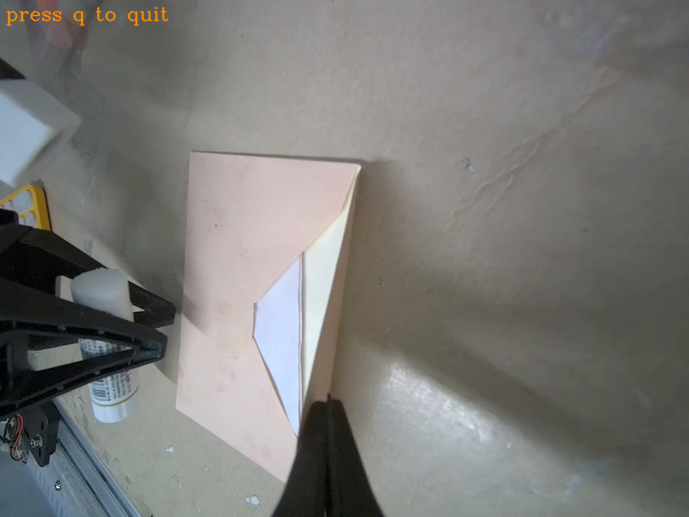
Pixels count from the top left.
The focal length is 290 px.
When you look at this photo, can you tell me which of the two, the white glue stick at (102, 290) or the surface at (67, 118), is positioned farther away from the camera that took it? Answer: white glue stick at (102, 290)
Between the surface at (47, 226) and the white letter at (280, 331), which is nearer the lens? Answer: white letter at (280, 331)
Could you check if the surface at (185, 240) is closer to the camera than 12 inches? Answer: Yep
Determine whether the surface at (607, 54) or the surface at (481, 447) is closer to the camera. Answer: surface at (607, 54)
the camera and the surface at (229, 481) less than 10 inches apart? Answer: Yep
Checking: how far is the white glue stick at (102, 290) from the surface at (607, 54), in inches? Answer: 8.6
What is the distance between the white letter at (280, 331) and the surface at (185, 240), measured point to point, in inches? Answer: 3.4
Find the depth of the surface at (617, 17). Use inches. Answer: 3.5
